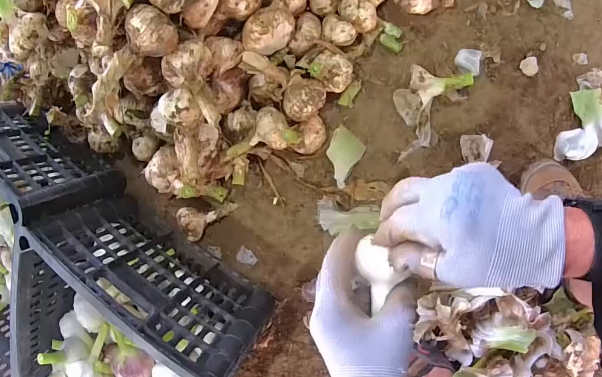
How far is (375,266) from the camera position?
0.277 metres

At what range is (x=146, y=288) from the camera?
38.7 centimetres

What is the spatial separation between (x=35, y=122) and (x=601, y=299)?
0.823 meters

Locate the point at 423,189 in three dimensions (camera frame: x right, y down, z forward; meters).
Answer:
(0.081, 0.001, 0.238)

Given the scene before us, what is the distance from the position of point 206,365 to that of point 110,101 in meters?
0.277

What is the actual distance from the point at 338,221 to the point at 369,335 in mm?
233

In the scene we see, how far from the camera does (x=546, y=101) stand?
0.398 m

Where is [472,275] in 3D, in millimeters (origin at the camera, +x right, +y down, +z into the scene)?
(106, 54, 210)

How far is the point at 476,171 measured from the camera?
8.87 inches

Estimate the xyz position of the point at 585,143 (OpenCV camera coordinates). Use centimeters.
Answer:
(36.7, -6.5, 38.0)

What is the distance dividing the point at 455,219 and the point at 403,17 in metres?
0.326

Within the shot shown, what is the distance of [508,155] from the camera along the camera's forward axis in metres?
0.425

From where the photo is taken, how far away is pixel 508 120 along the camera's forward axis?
414 millimetres

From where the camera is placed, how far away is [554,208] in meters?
0.205

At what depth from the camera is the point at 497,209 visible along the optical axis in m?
0.205

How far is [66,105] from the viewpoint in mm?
479
